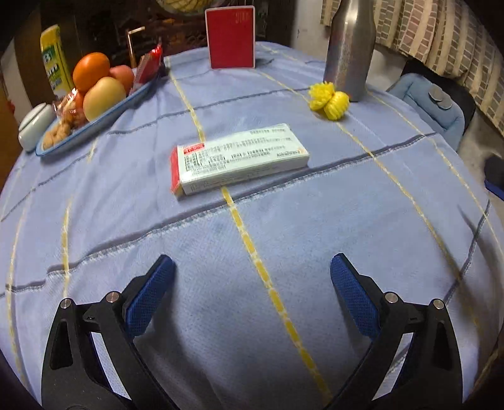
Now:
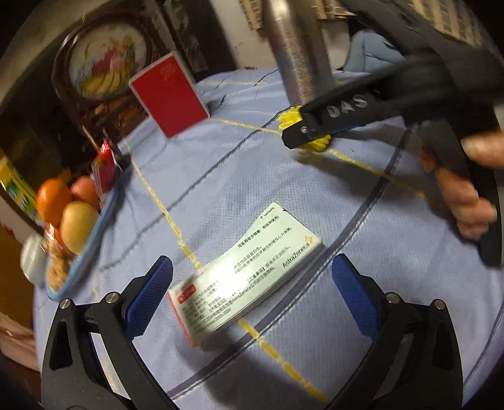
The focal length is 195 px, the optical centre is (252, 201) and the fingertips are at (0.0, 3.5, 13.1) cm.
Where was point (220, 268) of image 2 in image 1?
[230, 139]
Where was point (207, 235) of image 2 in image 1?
[223, 129]
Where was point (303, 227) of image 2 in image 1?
[299, 143]
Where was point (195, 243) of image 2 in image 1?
[211, 131]
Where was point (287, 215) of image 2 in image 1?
[291, 133]
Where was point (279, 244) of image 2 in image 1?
[279, 143]
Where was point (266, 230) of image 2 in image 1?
[273, 132]
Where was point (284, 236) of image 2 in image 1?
[284, 140]
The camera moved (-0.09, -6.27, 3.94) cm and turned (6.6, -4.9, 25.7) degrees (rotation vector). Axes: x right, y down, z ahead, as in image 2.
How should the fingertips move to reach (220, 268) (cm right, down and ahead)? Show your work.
Match in image 1: (230, 139)
Lens distortion: small
Without the rotation = (230, 139) rotated by (-6.6, 4.9, -25.7) degrees = (228, 174)
Shift in y = 174 − 268 = -94 px
Pixels from centre = 174 − 201 = -27 px
Depth = (focal length × move down − pixels from centre × move ahead) / shift = (195 × (-6.27) − (-27) × 3.94) / (-94) = (-1222.65 − (-106.38)) / (-94) = -1116.27 / (-94) = 11.9 cm
Right of the camera ≈ -2.1 cm
Down from the camera ≈ 4.2 cm
From the fingertips = (right, down, depth) − fingertips = (-2.1, 4.2, 11.9) − (0.0, 3.5, 13.1) = (-2.1, 0.7, -1.2) cm
Is that point where the fingertips would close? maybe
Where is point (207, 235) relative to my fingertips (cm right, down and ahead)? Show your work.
Match in image 1: (223, 129)
Lens distortion: small
Without the rotation = (223, 129) rotated by (-6.6, 4.9, -25.7) degrees = (218, 169)
Shift in y = 169 − 235 = -66 px
Pixels from centre = 169 − 201 = -32 px
Depth = (focal length × move down − pixels from centre × move ahead) / shift = (195 × (-6.27) − (-32) × 3.94) / (-66) = (-1222.65 − (-126.08)) / (-66) = -1096.57 / (-66) = 16.6 cm
Right of the camera = (x − centre x) × depth / focal length = (207 − 252) × 16.6 / 195 = -3.8 cm
Down from the camera = (y − centre y) × depth / focal length = (235 − 201) × 16.6 / 195 = 2.9 cm
From the fingertips = (right, down, depth) − fingertips = (-3.8, 2.9, 16.6) − (0.0, 3.5, 13.1) = (-3.8, -0.6, 3.5) cm
Is that point where the fingertips would close? no
